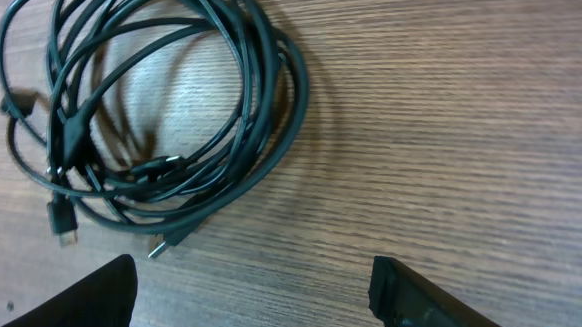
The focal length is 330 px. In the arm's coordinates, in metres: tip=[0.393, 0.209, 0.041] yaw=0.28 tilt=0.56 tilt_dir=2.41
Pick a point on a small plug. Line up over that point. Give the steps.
Small plug: at (60, 208)
Where the gripper would land: (296, 236)
Gap right in the image ≈ -0.106 m
Gap up in the image ≈ 0.011 m
Image right, in the arm's axes = (cos(yaw), sin(yaw)) = (cos(0.28), sin(0.28)) = (0.961, 0.276)
Image up, in the arm's axes = (-sin(yaw), cos(yaw)) = (-0.276, 0.961)
Move = gap right × image right + gap up × image up = -0.106 × (0.961, 0.276) + 0.011 × (-0.276, 0.961) = (-0.105, -0.019) m
New position = tip + move = (0.393, 0.209) + (-0.105, -0.019) = (0.288, 0.190) m
Distance to move = √((-0.105)² + (-0.019)²) = 0.107 m
Already lined up (within 0.02 m)? 0.107 ≥ 0.02, so no
